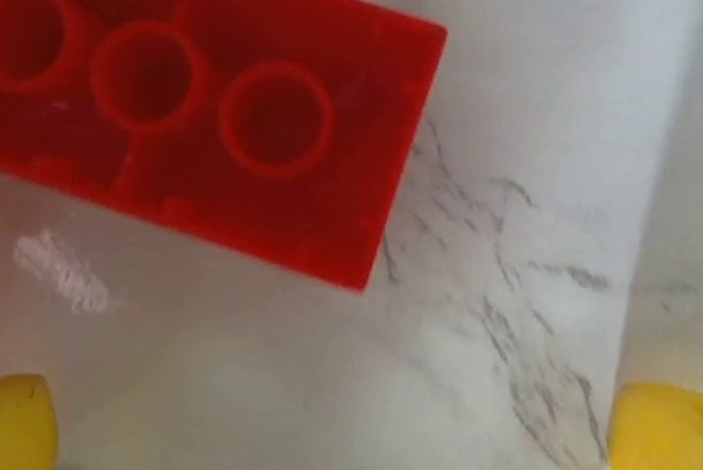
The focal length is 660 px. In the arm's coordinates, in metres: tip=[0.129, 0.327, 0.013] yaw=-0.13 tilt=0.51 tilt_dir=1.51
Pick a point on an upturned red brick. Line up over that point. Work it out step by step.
Upturned red brick: at (147, 78)
Going straight down, the gripper lands at: (334, 409)
Offset right in the image ≈ -0.022 m
Offset up in the image ≈ 0.045 m
Image right, in the arm's axes = (cos(yaw), sin(yaw)) = (cos(-0.13), sin(-0.13)) = (0.992, -0.130)
Image up, in the arm's axes = (-sin(yaw), cos(yaw)) = (0.130, 0.992)
Move = offset right * image right + offset up * image up = -0.022 * (0.992, -0.130) + 0.045 * (0.130, 0.992) = (-0.016, 0.048) m
New position = tip + move = (0.129, 0.327) + (-0.016, 0.048) = (0.113, 0.375) m
Length of the move = sqrt((-0.016)^2 + 0.048^2) = 0.051 m
Lined up to begin with (within 0.02 m)? 0.051 >= 0.02, so no
